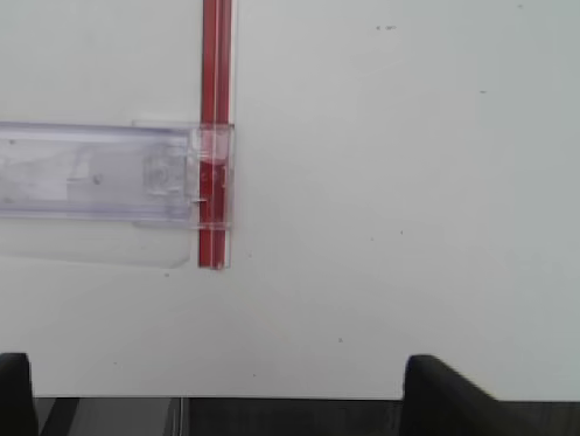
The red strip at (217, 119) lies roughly 5 in from the fingertips.
